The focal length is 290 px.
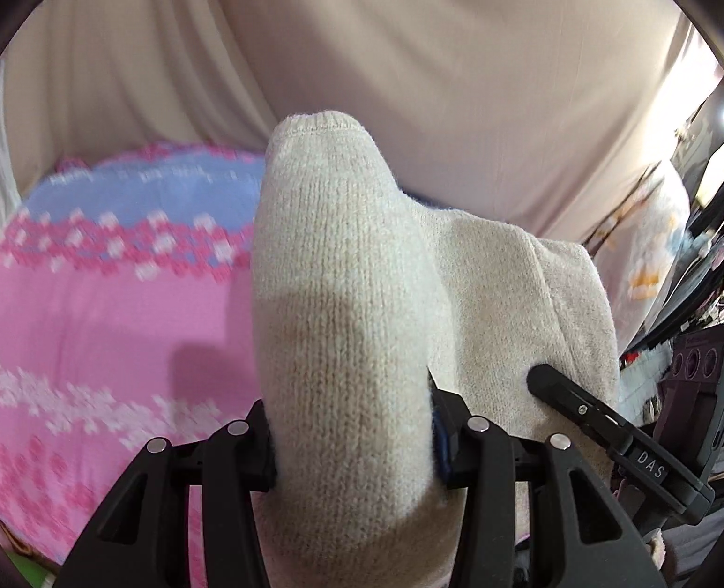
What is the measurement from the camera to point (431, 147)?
18.84 inches

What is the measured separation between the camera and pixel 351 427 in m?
0.073

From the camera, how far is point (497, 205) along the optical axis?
615 mm

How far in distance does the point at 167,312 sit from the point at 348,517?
0.361 metres

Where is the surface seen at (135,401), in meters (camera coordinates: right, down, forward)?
(-0.263, 0.123, 0.244)

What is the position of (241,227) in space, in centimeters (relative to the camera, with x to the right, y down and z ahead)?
(-19.7, -11.1, 43.8)

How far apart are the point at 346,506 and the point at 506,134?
59.4cm

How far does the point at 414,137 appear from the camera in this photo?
1.502ft

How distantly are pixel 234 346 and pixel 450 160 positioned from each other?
496mm

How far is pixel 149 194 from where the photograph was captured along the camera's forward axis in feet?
1.314

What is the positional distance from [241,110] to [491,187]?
1.775 ft

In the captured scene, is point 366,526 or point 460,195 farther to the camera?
point 460,195

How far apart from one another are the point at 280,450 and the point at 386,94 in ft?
1.565

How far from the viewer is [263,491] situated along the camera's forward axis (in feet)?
0.210

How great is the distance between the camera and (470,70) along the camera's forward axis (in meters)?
0.338

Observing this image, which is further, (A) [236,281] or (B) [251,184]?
(B) [251,184]

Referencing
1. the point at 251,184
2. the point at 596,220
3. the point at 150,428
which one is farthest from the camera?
the point at 596,220

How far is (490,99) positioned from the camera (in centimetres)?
38.1

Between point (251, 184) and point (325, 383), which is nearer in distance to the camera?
point (325, 383)

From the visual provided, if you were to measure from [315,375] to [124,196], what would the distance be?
554mm

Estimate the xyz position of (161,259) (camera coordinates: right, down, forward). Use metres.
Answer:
(-0.294, -0.053, 0.352)

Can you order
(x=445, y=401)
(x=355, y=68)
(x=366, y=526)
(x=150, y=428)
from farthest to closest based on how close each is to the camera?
(x=355, y=68) → (x=150, y=428) → (x=445, y=401) → (x=366, y=526)

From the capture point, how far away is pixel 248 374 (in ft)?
1.080
